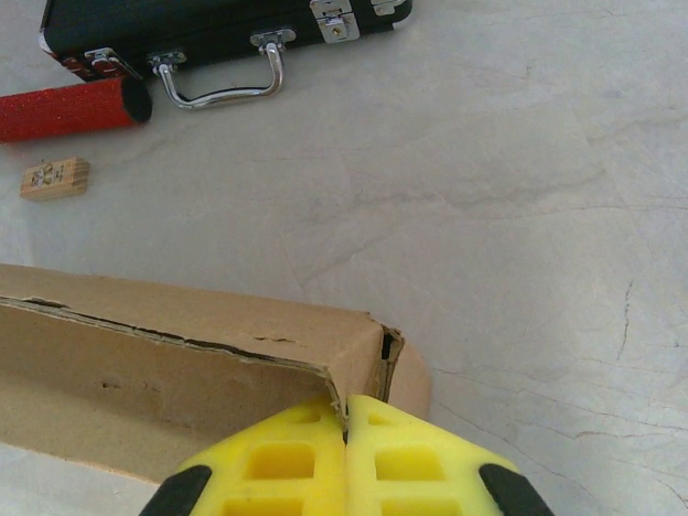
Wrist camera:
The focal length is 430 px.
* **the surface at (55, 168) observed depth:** 0.370 meters
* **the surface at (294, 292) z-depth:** 0.296 meters
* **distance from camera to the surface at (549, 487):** 0.229 meters
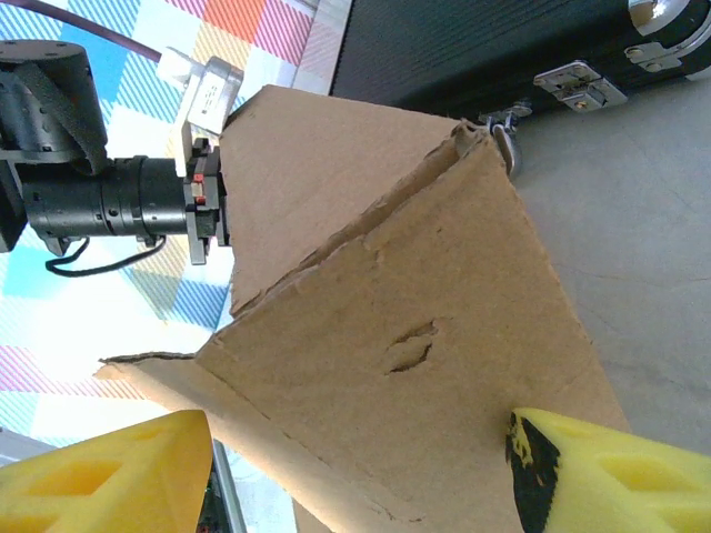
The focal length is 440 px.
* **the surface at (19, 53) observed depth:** 0.248 meters
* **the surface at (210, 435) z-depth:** 0.094 meters
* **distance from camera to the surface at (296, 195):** 0.105 meters
